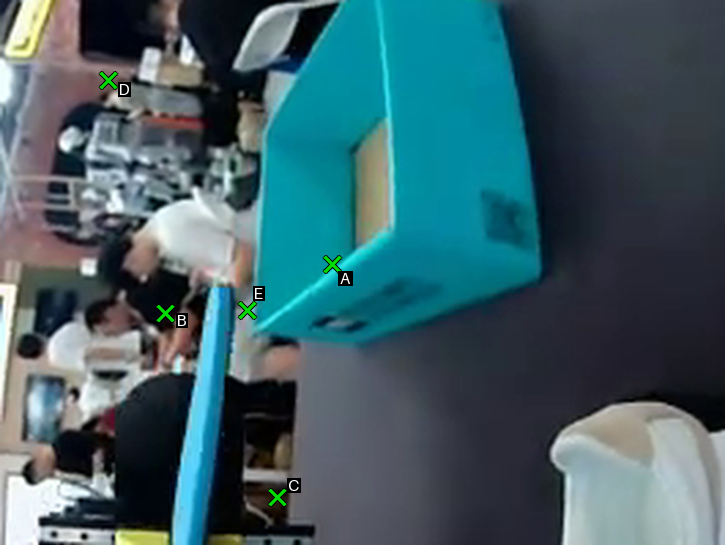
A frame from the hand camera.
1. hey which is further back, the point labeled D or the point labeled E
point labeled D
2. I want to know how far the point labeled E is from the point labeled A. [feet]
5.3
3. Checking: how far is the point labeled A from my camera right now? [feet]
2.6
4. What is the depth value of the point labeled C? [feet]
8.1
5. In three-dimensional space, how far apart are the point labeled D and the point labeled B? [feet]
14.0
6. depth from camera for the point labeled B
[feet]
8.9
